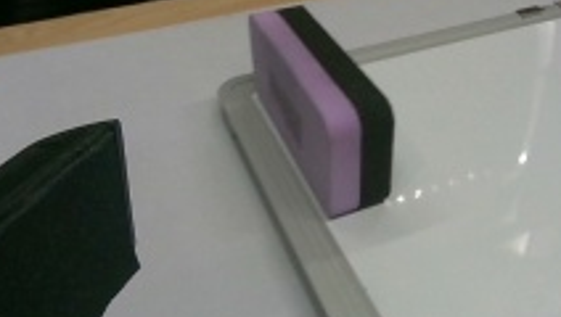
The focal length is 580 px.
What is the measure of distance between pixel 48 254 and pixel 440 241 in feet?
0.590

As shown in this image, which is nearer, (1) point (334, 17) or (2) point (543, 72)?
(2) point (543, 72)

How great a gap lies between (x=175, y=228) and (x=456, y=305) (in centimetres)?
12.4

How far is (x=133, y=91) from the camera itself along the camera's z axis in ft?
1.158

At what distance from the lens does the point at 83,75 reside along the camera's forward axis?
1.225 feet

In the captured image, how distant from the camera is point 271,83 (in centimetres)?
27.8

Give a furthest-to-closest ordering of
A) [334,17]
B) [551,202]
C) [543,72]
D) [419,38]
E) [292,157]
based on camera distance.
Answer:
[334,17]
[419,38]
[543,72]
[292,157]
[551,202]

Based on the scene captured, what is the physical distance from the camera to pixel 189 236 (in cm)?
25.6

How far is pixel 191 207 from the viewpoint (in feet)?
0.883

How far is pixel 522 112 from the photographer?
28.6cm

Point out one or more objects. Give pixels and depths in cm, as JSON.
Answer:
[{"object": "purple-and-black block eraser", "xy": [321, 112], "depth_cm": 21.6}]

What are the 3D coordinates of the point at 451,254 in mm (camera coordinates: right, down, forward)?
(67, 38, 221)

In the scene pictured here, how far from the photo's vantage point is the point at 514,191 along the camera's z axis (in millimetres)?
243

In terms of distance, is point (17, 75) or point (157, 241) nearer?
point (157, 241)

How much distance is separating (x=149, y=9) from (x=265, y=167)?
0.279m

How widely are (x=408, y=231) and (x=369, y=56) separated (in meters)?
0.141

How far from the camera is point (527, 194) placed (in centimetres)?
24.2

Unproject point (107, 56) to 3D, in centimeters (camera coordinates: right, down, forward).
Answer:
(-11.2, -6.7, 39.0)
